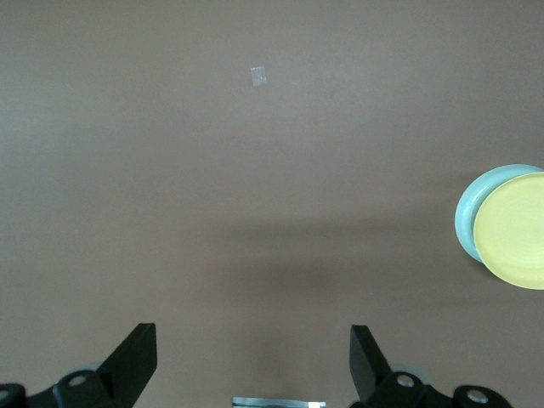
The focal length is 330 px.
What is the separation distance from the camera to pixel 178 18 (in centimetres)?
56.2

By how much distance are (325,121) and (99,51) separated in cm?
42.5

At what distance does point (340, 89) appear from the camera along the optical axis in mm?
551

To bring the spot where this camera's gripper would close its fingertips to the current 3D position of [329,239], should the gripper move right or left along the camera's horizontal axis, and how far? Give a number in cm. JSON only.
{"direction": "right", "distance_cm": 11.0}

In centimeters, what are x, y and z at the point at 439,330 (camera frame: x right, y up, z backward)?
(30.7, -22.8, -60.7)

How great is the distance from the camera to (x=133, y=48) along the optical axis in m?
0.581

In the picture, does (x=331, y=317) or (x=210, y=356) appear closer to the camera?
(x=331, y=317)

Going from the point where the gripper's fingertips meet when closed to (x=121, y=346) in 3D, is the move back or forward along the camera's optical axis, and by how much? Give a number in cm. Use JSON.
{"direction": "back", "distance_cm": 3.7}

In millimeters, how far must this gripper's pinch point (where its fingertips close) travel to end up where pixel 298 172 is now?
443

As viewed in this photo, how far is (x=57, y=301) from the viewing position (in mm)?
701

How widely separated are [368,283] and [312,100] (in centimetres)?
34.3

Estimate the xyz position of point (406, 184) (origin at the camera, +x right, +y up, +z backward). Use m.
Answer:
(0.228, 0.041, -0.566)

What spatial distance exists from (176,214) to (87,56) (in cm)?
32.9

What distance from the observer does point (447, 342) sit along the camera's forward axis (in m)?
0.609

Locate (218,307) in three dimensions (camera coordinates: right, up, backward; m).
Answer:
(-0.113, -0.199, -0.655)

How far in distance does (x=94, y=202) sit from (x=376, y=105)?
1.834ft

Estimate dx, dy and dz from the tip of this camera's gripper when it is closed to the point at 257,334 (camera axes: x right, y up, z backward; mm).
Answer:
(-25, -191, -491)

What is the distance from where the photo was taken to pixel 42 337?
2.373ft

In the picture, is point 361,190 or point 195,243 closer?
point 361,190

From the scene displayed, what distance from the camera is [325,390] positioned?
66.0 cm

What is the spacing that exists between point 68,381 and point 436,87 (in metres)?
0.596

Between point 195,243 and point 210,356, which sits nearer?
point 195,243

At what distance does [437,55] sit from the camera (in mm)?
523

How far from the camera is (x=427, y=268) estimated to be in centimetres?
58.9

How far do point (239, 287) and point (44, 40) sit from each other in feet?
1.913
